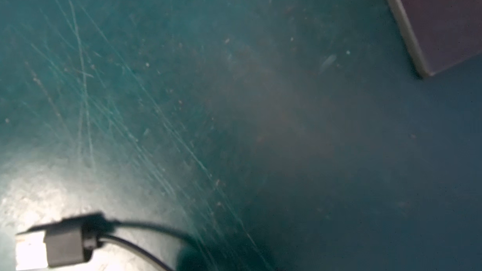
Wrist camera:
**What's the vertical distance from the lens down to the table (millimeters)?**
98mm

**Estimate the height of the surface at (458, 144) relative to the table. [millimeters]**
0mm

